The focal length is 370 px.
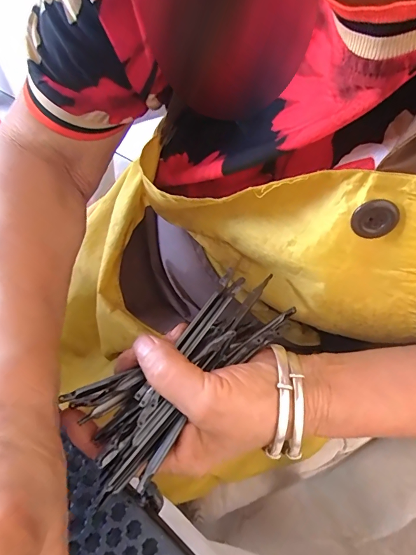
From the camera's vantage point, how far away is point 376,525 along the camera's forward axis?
0.731 ft

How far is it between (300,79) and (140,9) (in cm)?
9.2

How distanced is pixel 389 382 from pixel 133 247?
27.9cm

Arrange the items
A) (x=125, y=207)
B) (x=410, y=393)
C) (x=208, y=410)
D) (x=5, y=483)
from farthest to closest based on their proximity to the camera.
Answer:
(x=125, y=207), (x=410, y=393), (x=208, y=410), (x=5, y=483)

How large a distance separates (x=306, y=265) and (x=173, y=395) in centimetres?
12.1

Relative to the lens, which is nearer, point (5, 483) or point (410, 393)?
point (5, 483)

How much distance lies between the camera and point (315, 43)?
0.594ft

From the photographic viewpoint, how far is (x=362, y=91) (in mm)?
163

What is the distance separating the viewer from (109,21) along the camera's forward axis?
0.201 metres

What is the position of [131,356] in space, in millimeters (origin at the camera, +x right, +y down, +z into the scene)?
(-46, 48, 222)

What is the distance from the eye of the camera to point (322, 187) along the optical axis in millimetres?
216

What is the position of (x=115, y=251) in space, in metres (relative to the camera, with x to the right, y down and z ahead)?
(-0.096, -0.027, 0.380)

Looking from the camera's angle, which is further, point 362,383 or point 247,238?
point 247,238

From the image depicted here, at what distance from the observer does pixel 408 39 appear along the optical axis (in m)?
0.142

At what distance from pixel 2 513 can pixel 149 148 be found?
0.223m

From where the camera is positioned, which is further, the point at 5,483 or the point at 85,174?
the point at 85,174

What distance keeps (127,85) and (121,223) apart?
17.2cm

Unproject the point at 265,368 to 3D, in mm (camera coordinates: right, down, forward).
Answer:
(32, 51, 207)

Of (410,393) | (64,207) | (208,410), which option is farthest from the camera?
(64,207)

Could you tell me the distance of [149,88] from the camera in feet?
0.759

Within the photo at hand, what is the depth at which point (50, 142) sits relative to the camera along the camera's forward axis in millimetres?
253

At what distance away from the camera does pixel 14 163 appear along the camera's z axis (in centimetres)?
24.3

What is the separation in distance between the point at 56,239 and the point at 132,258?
0.136 m
